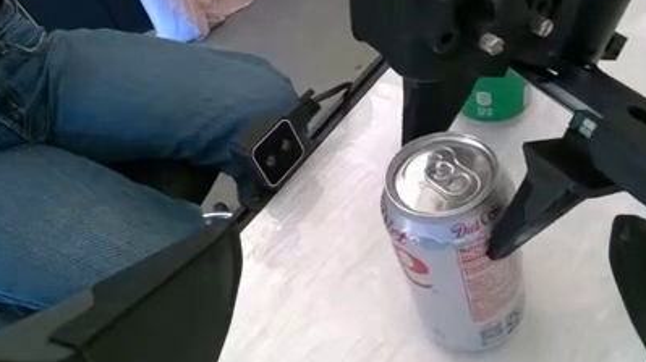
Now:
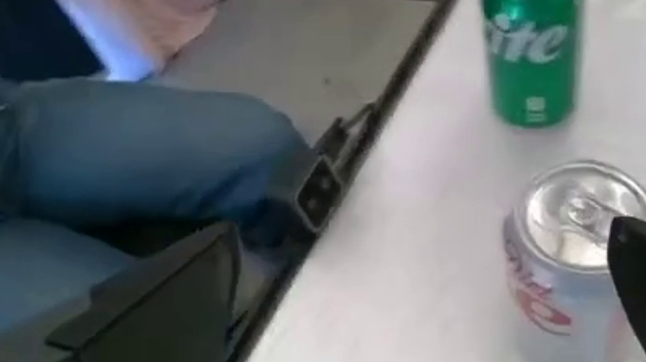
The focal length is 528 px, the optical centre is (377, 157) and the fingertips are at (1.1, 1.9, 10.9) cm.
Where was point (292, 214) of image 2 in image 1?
[249, 167]
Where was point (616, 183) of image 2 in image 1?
[476, 152]
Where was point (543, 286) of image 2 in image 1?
[398, 232]
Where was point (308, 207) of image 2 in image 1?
[265, 163]
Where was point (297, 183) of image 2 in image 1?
[256, 140]
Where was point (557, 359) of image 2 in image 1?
[437, 318]
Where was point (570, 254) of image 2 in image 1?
[423, 207]
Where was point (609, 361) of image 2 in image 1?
[481, 321]
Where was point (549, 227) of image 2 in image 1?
[414, 183]
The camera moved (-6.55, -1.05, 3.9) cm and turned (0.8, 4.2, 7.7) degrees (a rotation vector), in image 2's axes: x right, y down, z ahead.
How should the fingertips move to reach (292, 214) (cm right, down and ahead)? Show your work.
In image 1: (249, 167)
Lens distortion: small
Corrected for the turn = (249, 167) rotated by (-0.8, -4.2, -7.7) degrees = (210, 195)
Disparity in x = 210 − 292 = -82 px
Pixels from centre = 210 − 377 = -167 px
Depth = (focal length × move right − pixels from centre × move ahead) / disparity = (528 × (-6.55) − (-167) × 3.9) / (-82) = (-3458.4 − (-651.3)) / (-82) = -2807.1 / (-82) = 34.2 cm
Right of the camera = (x − centre x) × depth / focal length = (292 − 377) × 34.2 / 528 = -5.5 cm
Down from the camera = (y − centre y) × depth / focal length = (214 − 157) × 34.2 / 528 = 3.7 cm
From the fingertips = (right, down, depth) − fingertips = (-5.5, 3.7, 34.2) − (1.1, 1.9, 10.9) = (-6.6, 1.8, 23.3) cm
Is that point where the fingertips would close? no
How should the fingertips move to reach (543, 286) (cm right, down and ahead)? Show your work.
In image 1: (398, 232)
Lens distortion: small
Corrected for the turn = (398, 232) rotated by (-0.8, -4.2, -7.7) degrees = (370, 239)
Disparity in x = 370 − 543 = -173 px
Pixels from centre = 370 − 377 = -7 px
Depth = (focal length × move right − pixels from centre × move ahead) / disparity = (528 × (-6.55) − (-7) × 3.9) / (-173) = (-3458.4 − (-27.3)) / (-173) = -3431.1 / (-173) = 19.8 cm
Right of the camera = (x − centre x) × depth / focal length = (543 − 377) × 19.8 / 528 = 6.2 cm
Down from the camera = (y − centre y) × depth / focal length = (286 − 157) × 19.8 / 528 = 4.8 cm
From the fingertips = (right, down, depth) − fingertips = (6.2, 4.8, 19.8) − (1.1, 1.9, 10.9) = (5.1, 2.9, 8.9) cm
Is that point where the fingertips would close? no
